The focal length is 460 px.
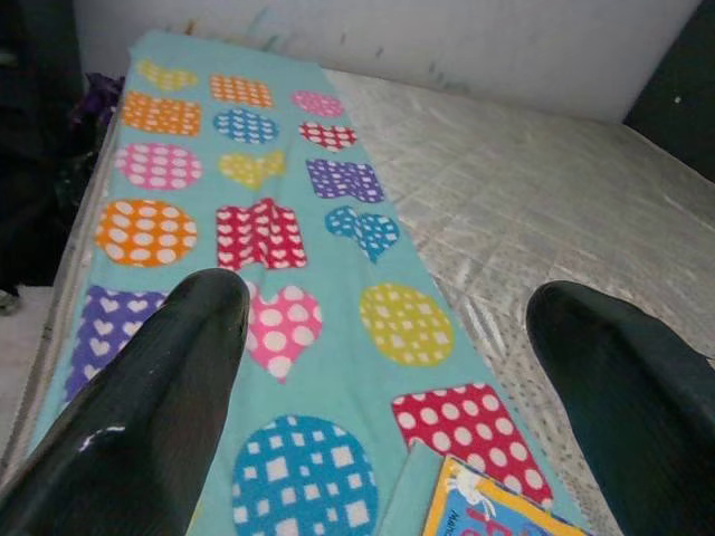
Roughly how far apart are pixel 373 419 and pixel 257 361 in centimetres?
13.1

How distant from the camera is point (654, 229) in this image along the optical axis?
1027 mm

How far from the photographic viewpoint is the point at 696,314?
2.564 ft

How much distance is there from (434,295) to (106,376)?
1.899 ft

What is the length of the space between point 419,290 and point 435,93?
94.8 cm

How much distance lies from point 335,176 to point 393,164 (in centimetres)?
16.6

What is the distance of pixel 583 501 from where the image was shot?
448 millimetres

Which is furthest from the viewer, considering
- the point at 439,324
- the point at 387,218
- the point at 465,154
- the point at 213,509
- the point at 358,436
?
the point at 465,154

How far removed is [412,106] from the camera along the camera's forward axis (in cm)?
122.6

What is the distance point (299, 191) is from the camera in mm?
733

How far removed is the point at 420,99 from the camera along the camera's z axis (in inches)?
50.70

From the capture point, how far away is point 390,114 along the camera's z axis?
1.13 m

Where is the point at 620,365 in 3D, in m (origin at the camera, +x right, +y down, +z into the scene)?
(0.041, 0.015, 0.071)

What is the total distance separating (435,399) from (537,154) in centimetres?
93.1

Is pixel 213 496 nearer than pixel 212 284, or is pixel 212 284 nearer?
pixel 212 284

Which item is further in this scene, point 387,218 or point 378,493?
point 387,218

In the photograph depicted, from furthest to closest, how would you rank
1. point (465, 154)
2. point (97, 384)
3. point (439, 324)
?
point (465, 154) → point (439, 324) → point (97, 384)

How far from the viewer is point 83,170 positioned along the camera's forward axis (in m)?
0.85

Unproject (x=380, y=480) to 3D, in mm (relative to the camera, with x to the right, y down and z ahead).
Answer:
(18, 189, 403)

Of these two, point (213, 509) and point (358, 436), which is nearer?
point (213, 509)

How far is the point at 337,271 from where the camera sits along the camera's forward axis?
60.6 cm

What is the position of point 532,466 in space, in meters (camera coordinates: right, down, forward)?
(0.175, 0.202, 0.461)

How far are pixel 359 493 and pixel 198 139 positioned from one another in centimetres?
62.5
